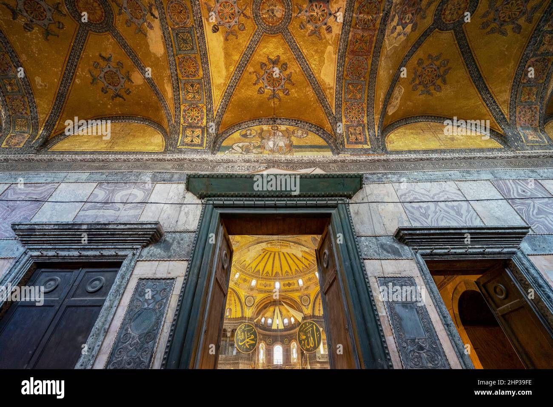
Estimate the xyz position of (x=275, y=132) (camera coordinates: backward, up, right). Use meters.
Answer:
(-5.93, 1.76, -0.03)

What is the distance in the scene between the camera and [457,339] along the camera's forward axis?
287 cm

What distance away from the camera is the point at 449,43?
17.5 ft

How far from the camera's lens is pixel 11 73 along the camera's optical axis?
5.15 m

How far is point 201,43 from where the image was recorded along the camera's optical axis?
201 inches

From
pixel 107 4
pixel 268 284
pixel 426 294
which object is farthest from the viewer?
pixel 268 284

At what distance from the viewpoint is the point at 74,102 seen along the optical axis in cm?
567

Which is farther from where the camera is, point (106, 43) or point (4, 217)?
point (106, 43)

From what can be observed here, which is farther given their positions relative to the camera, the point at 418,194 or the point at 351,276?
the point at 418,194

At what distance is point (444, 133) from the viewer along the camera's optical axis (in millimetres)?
5766

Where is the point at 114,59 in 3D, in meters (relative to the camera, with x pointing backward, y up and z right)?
(-5.30, 3.20, -3.61)

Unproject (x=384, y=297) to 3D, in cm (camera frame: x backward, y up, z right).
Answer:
(-321, -126, 146)

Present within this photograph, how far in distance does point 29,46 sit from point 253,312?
15.0 meters

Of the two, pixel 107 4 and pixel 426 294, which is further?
pixel 107 4

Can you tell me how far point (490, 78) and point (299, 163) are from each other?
4.98 m

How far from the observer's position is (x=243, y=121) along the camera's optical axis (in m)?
6.09

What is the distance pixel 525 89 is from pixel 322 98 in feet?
15.3

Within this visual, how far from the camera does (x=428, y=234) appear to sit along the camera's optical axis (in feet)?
11.9

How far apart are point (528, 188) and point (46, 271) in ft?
26.6

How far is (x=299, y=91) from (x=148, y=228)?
4.55m

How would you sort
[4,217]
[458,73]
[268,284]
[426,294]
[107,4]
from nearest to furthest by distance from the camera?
[426,294], [4,217], [107,4], [458,73], [268,284]

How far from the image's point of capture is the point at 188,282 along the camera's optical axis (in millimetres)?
3207

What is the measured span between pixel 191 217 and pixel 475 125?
22.6 feet
